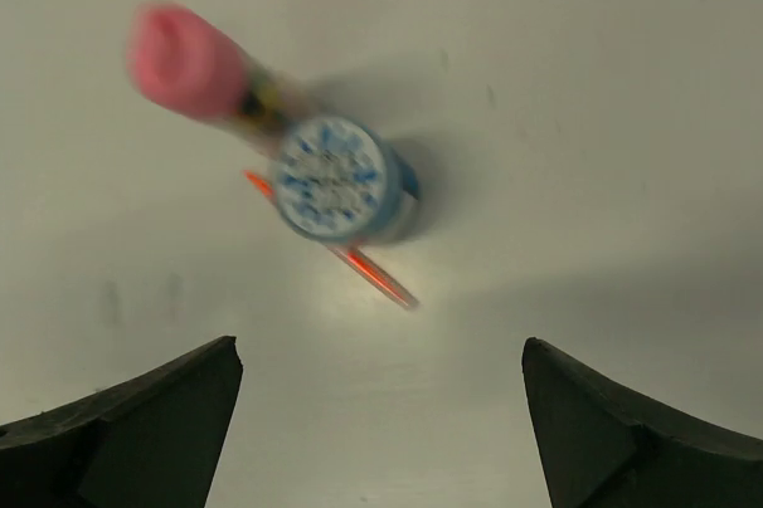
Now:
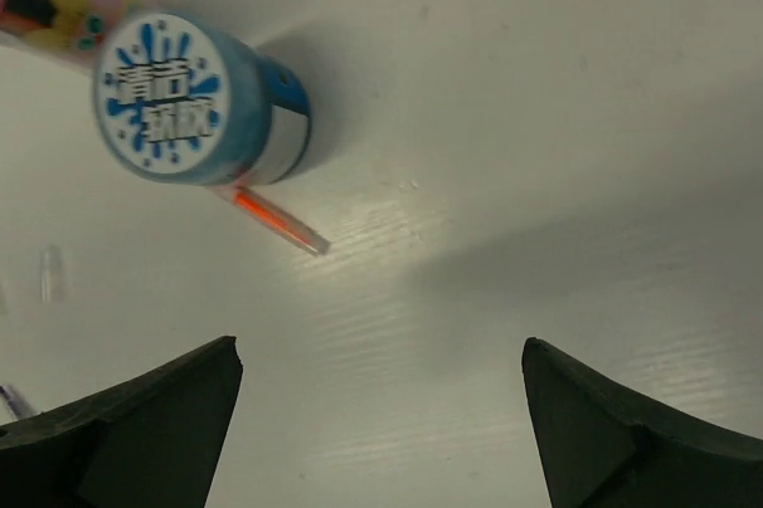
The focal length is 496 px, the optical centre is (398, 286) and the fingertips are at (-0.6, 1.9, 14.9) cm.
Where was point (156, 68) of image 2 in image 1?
[328, 157]
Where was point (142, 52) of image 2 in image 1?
[319, 143]
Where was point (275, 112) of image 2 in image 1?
[404, 197]
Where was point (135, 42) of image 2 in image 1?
[314, 136]
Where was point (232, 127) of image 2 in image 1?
[381, 208]
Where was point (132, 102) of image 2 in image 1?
[304, 179]
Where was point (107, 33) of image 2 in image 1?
[288, 125]
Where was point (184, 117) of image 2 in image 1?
[345, 196]
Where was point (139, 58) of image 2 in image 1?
[315, 148]
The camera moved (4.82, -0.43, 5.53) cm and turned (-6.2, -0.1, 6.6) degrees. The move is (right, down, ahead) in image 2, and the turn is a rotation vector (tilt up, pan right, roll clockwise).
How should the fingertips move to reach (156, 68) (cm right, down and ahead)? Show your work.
Same point in image 1: (328, 157)
Lens distortion: small
With the camera's turn undone = (328, 157) rotated by (6.2, 0.1, -6.6) degrees = (309, 107)
Disparity in x = 309 - 156 = 153 px
Pixels from centre = 309 - 398 = -89 px
Depth = (focal length * move right - pixels from centre * move ahead) / disparity = (496 * 4.82 - (-89) * 5.53) / 153 = (2390.72 - (-492.17)) / 153 = 2882.89 / 153 = 18.8 cm
Right of the camera: about -9.3 cm
Down from the camera: about -8.4 cm
Offset = (right, down, depth) - fingertips = (-9.3, -8.4, 18.8) - (-0.6, 1.9, 14.9) = (-8.7, -10.3, 3.9) cm
Between the fingers? no
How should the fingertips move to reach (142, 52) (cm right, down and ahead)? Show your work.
Same point in image 1: (319, 143)
Lens distortion: small
With the camera's turn undone = (319, 143) rotated by (6.2, 0.1, -6.6) degrees = (297, 93)
Disparity in x = 297 - 142 = 155 px
Pixels from centre = 297 - 398 = -101 px
Depth = (focal length * move right - pixels from centre * move ahead) / disparity = (496 * 4.82 - (-101) * 5.53) / 155 = (2390.72 - (-558.53)) / 155 = 2949.25 / 155 = 19.0 cm
Right of the camera: about -9.9 cm
Down from the camera: about -9.1 cm
Offset = (right, down, depth) - fingertips = (-9.9, -9.1, 19.0) - (-0.6, 1.9, 14.9) = (-9.3, -11.0, 4.1) cm
Between the fingers? no
